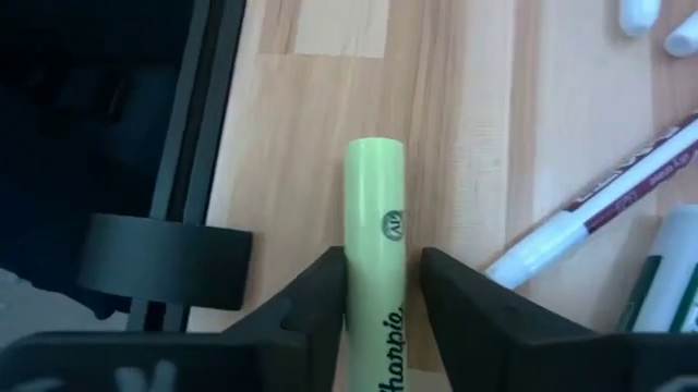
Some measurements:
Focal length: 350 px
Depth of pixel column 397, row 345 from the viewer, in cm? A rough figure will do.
~8 centimeters
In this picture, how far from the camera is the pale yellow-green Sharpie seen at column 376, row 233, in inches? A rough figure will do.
~3 inches
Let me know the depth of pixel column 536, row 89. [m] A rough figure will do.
~0.10 meters
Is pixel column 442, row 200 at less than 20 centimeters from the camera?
Yes
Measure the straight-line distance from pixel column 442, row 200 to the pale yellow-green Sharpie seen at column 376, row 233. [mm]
~27 millimeters
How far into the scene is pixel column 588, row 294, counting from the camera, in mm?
~93 millimeters
